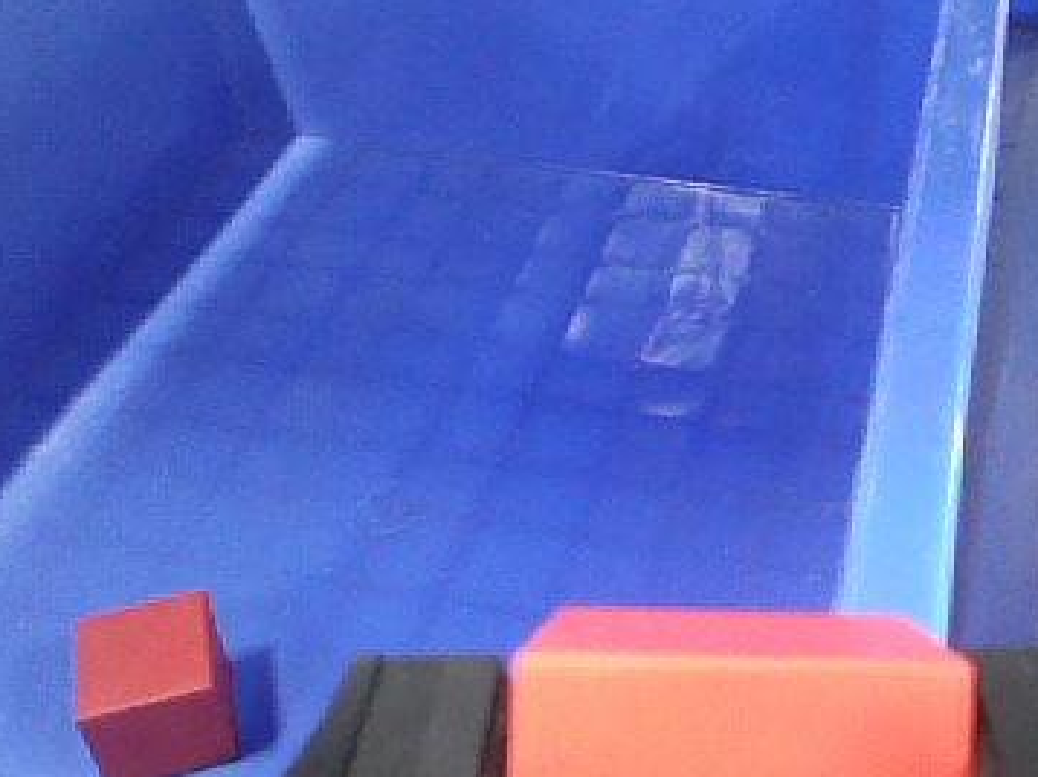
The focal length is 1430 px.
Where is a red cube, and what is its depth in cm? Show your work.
Location: (158, 717)
Opposite edges: (131, 606), (173, 774)
Size in pixels = sqrt((173 - 131)^2 + (774 - 606)^2) = 173 px
Physical size ≈ 4.8 cm
Distance = focal length * physical size / size in pixels = 1430 * 4.8 / 173 = 39.7 cm
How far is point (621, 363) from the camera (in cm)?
54.3
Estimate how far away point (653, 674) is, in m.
0.097
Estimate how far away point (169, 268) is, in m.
0.583
